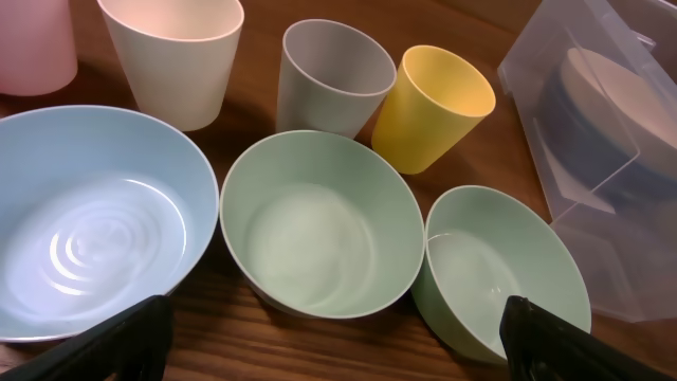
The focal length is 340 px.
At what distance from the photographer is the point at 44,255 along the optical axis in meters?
0.175

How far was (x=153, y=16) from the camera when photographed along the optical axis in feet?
0.740

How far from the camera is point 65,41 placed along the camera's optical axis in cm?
22.1

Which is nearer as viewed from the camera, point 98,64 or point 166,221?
point 166,221

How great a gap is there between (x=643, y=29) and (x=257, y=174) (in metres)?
0.519

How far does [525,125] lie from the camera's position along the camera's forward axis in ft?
1.286

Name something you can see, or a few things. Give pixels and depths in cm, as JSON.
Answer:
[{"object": "green bowl", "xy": [316, 221], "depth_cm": 23.8}, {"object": "light blue bowl", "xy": [91, 216], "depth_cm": 19.3}]

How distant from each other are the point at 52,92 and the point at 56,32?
4.4cm

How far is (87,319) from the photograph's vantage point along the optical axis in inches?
6.46

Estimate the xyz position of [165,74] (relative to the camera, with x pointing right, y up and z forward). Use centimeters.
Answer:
(-10.1, 6.8, 19.8)

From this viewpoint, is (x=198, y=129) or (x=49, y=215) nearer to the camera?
(x=49, y=215)

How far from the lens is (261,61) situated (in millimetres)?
322

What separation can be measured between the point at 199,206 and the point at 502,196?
0.675ft

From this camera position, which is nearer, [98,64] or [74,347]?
[74,347]

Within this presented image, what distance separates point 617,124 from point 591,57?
76 millimetres

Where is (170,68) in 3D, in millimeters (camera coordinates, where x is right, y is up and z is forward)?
(-96, 70, 193)

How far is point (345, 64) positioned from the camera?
0.256 metres

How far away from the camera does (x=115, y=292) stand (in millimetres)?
176
